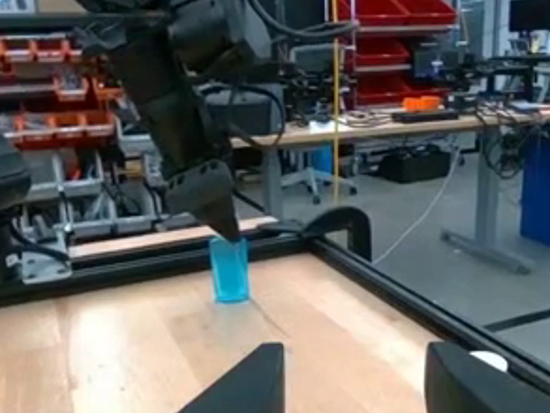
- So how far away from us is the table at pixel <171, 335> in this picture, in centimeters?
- 55.0 cm.
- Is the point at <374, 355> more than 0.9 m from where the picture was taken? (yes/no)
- No.
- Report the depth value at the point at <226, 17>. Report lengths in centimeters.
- 48.6 cm.
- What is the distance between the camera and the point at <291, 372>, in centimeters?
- 47.4 cm.
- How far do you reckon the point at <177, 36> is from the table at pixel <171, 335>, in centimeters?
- 25.7 cm.
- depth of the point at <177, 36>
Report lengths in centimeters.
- 50.1 cm.
